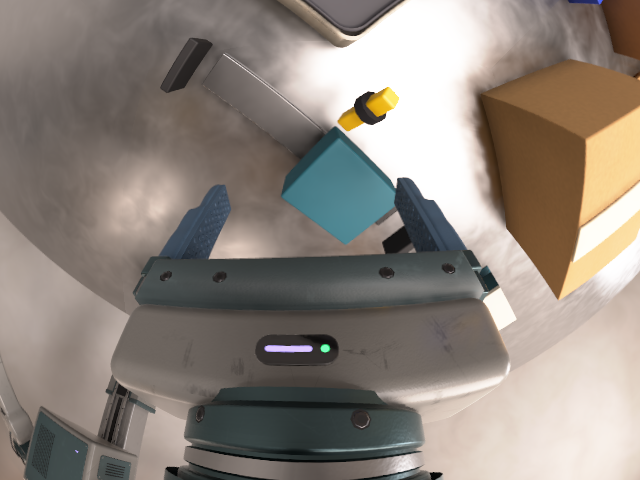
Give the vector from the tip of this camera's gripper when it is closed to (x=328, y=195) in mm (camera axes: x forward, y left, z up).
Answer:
(47, -13, 6)

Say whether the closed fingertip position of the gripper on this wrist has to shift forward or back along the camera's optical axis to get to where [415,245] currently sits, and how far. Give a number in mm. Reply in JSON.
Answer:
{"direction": "back", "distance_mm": 34}

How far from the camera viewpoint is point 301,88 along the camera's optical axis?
21.6 cm

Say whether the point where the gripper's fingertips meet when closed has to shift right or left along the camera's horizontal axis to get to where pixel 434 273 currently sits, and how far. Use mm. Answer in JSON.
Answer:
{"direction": "right", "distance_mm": 41}

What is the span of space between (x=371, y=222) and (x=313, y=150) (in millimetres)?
82

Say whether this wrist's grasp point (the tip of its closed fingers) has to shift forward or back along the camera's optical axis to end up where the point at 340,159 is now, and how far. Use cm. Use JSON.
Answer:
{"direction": "forward", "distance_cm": 2.7}

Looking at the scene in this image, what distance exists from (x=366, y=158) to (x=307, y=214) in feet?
0.233

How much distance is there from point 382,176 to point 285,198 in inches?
3.36

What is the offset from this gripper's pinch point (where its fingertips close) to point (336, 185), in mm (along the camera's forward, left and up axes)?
(41, -19, 13)

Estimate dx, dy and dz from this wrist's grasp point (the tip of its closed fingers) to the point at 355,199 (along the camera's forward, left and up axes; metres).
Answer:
(0.050, -0.036, 0.003)

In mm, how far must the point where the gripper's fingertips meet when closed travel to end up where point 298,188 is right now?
45

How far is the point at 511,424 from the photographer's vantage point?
1173mm

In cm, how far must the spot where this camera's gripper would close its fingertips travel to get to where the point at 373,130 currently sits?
13.3

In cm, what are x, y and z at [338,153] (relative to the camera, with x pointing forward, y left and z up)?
(18.5, -1.4, 6.6)

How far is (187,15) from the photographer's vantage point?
0.506ft

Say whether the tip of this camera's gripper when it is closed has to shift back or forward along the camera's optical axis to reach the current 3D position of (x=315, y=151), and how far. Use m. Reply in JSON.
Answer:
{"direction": "forward", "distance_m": 0.043}

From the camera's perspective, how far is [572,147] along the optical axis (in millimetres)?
110

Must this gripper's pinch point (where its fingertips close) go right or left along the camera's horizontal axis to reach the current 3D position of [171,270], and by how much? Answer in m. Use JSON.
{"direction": "left", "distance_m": 0.044}

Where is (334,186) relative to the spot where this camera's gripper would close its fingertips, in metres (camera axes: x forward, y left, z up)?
(0.042, -0.018, 0.013)

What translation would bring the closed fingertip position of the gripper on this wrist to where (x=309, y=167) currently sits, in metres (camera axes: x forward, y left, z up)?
(0.031, 0.002, 0.026)
